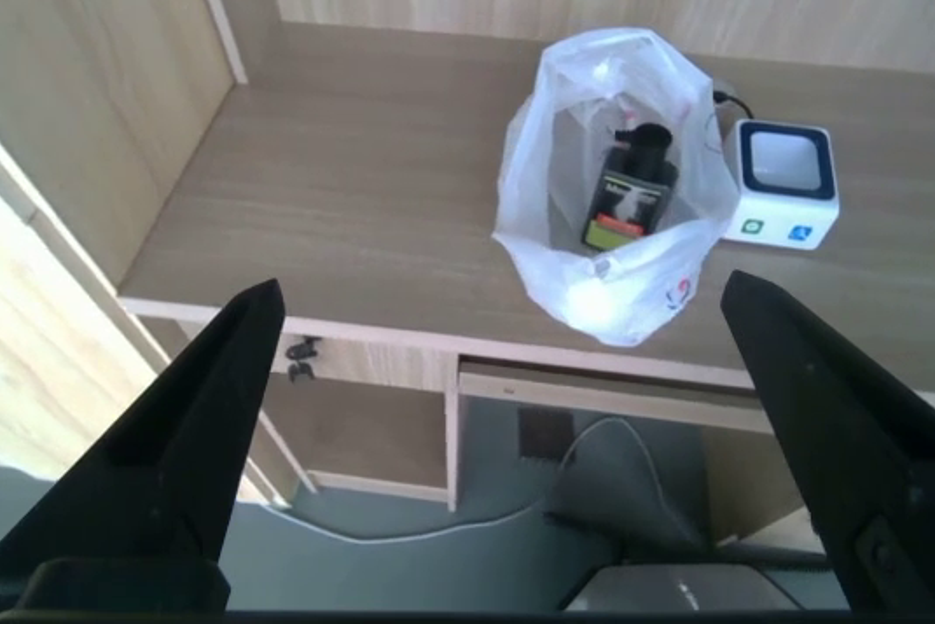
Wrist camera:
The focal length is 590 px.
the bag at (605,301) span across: 217 mm
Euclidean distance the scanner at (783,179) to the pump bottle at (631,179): 176 mm
